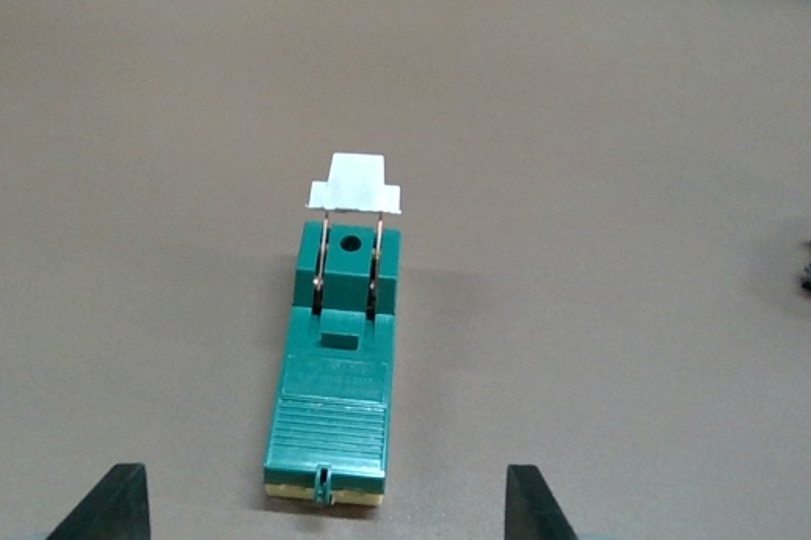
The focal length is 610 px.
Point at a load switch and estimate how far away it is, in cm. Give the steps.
Location: (336, 380)
Edges: (323, 505), (345, 154)
Apparent span = √((345 − 323)² + (505 − 154)²) = 352 px
Real span ≈ 14.0 cm
Depth = focal length × real span / apparent span = 610 × 14.0 / 352 = 24.3 cm
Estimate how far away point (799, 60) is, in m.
0.461
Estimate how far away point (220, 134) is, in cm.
35.8
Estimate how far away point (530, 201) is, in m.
0.342
